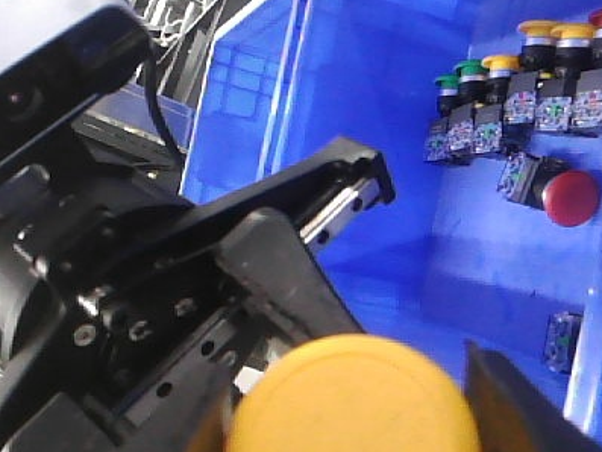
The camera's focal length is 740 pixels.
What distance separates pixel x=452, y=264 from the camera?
roughly 0.632 meters

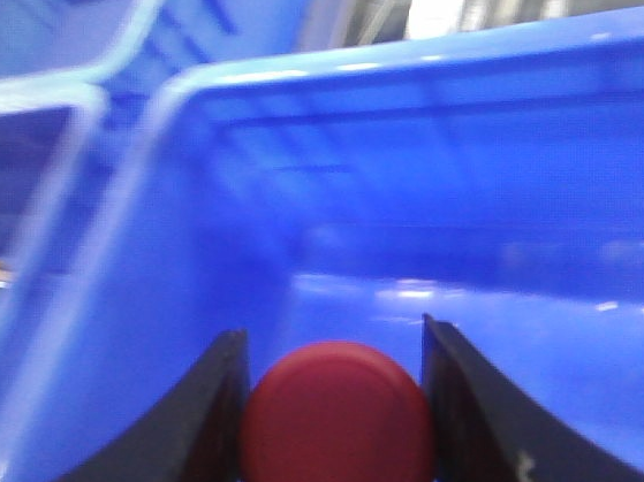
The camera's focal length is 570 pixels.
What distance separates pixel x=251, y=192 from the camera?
roughly 0.357 meters

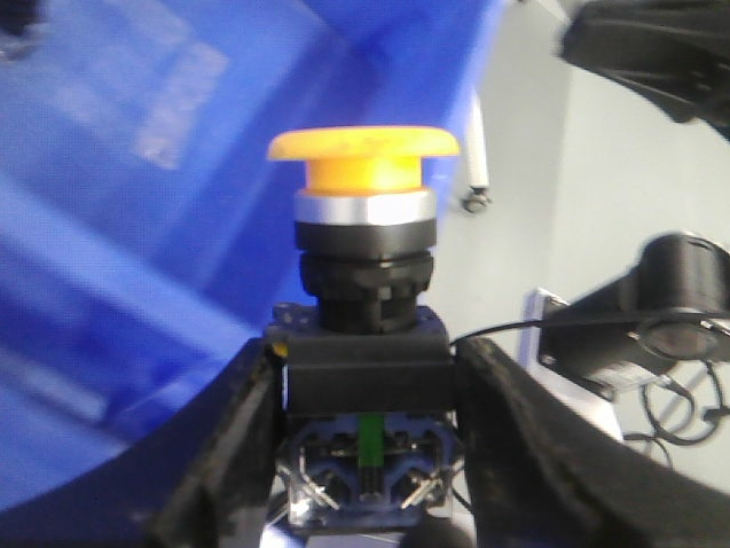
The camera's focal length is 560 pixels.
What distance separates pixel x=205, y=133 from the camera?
roughly 0.423 meters

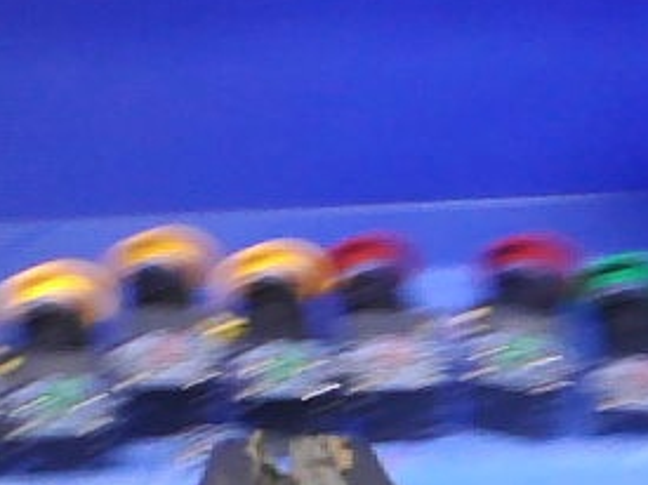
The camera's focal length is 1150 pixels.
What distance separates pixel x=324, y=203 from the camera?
roughly 0.512 meters

